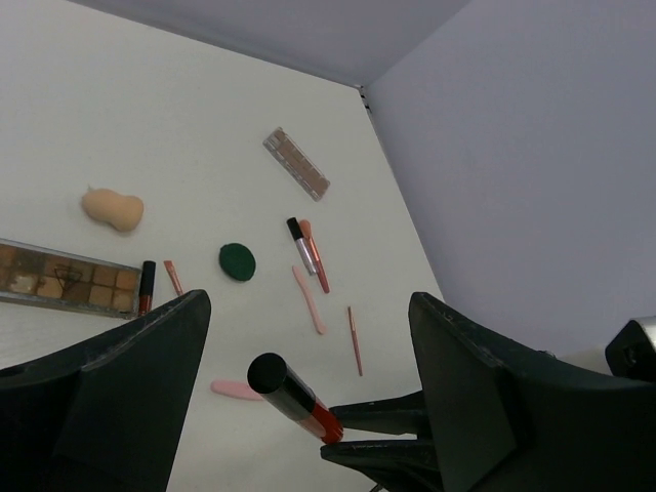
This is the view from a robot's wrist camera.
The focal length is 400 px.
- Gripper's leading side when heading for the brown palette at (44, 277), camera view: left or right?
- left
- Does a tool sliding straight from the brown palette to the black cap at (147, 287) move toward the image's right edge?
- yes
